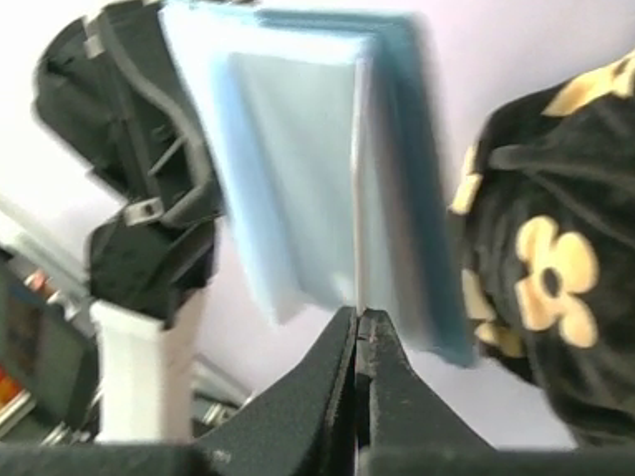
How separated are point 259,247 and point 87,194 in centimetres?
65.3

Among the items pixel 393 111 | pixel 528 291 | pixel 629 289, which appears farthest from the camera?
pixel 528 291

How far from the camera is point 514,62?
0.669m

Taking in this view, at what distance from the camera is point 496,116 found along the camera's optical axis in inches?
25.41

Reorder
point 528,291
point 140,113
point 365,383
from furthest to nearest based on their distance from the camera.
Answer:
1. point 528,291
2. point 140,113
3. point 365,383

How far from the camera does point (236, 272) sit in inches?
32.47

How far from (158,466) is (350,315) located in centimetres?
10.4

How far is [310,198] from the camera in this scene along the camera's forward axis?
20.9 centimetres

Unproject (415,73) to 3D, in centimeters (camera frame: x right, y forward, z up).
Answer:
(2.4, 16.9, 3.9)

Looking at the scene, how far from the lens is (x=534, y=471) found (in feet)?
0.106

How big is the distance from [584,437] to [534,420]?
195 millimetres

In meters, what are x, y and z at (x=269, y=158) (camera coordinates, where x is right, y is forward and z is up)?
(-0.014, 0.217, 0.024)

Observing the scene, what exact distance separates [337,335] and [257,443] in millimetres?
46

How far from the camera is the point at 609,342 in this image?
1.786 ft

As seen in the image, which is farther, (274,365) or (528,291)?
(274,365)

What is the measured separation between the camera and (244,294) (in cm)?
83.2

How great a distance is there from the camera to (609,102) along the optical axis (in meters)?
0.554

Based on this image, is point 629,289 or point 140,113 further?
point 629,289

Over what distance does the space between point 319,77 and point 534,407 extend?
2.302ft

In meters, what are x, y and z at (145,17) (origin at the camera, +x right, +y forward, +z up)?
(-0.072, 0.313, 0.094)

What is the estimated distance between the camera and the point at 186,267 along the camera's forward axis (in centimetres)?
44.0

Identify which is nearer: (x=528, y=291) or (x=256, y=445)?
(x=256, y=445)

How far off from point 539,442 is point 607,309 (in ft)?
1.093
